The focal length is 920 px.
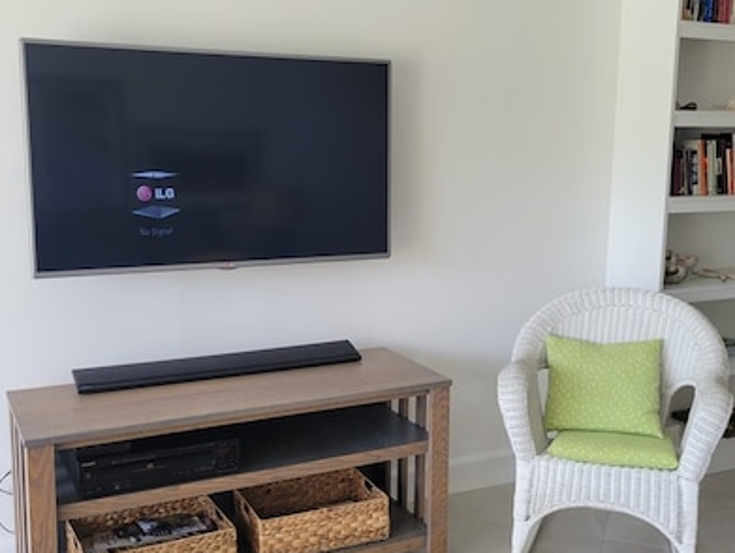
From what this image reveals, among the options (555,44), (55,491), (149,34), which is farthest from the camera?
(555,44)

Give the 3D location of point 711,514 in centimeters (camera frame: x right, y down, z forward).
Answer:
(122, 84, 321)

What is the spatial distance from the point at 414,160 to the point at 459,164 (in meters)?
0.18

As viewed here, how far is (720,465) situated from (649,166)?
4.12 feet

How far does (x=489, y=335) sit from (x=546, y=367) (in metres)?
0.38

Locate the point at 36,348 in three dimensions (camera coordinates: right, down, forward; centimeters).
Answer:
(-95, 21, 268)

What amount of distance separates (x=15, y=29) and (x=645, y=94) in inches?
83.2

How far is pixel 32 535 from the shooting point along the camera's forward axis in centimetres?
221

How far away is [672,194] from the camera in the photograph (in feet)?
11.0

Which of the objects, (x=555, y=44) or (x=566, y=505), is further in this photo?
(x=555, y=44)

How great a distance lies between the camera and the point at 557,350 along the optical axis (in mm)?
2964

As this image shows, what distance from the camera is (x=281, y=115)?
2720 millimetres

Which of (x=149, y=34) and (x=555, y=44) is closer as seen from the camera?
(x=149, y=34)

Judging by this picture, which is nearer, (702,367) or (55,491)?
(55,491)

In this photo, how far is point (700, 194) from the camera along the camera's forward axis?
134 inches

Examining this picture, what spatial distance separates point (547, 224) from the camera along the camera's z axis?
340 cm

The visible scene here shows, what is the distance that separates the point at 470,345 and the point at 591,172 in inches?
31.7

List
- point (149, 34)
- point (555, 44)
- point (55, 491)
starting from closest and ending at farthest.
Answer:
point (55, 491) → point (149, 34) → point (555, 44)

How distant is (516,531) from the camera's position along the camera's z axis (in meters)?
2.74

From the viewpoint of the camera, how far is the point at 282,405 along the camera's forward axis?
248 cm

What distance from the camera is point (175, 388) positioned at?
2.58 metres

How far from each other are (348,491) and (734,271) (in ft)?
6.35

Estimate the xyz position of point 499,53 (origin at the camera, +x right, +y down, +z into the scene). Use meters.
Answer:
(0.46, -0.78, 3.19)
